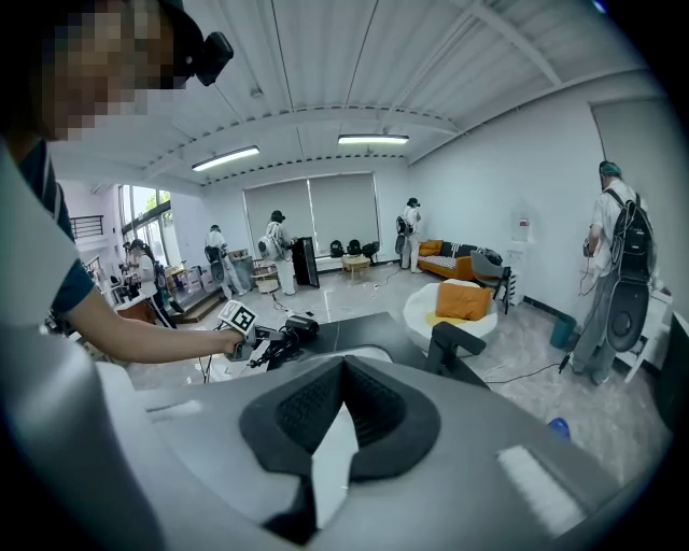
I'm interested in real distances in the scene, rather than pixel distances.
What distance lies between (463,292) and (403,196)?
3705mm

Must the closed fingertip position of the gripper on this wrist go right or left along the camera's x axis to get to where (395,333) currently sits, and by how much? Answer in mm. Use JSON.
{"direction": "right", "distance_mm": 200}

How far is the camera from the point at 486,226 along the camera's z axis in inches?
88.34

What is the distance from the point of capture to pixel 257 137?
2074 mm

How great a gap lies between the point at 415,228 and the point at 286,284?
9.649 feet

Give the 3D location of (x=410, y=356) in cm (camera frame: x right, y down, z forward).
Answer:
(20.6, 26.0, 45.1)

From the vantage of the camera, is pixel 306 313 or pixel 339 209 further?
pixel 339 209

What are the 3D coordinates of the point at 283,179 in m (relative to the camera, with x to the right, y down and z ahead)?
(-1.568, -2.440, 3.737)

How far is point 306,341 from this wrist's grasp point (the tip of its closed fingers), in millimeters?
542

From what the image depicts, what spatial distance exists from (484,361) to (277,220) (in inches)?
136.56

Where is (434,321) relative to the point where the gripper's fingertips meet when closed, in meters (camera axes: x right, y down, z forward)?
(0.933, 0.443, 1.401)

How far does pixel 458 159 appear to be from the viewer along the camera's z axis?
2.415 meters

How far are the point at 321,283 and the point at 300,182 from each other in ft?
8.947

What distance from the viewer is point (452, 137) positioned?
7.189ft

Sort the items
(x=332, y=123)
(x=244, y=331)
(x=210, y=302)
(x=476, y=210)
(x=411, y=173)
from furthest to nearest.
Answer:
1. (x=411, y=173)
2. (x=210, y=302)
3. (x=476, y=210)
4. (x=332, y=123)
5. (x=244, y=331)

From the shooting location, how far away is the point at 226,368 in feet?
4.420

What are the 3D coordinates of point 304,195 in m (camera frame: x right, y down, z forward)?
(-1.062, -2.069, 4.015)

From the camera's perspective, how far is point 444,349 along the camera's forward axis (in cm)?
26.8

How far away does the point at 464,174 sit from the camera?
239.8 cm

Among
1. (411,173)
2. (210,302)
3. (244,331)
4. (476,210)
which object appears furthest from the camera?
(411,173)

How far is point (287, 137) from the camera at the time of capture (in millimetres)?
2338

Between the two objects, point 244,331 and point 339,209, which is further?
point 339,209

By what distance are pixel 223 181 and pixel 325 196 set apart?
287.2 centimetres

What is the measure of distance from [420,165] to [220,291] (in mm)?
6047

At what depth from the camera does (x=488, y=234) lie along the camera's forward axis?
7.310ft

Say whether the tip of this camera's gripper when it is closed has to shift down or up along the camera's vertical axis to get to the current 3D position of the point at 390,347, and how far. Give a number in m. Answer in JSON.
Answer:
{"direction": "down", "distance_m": 0.196}
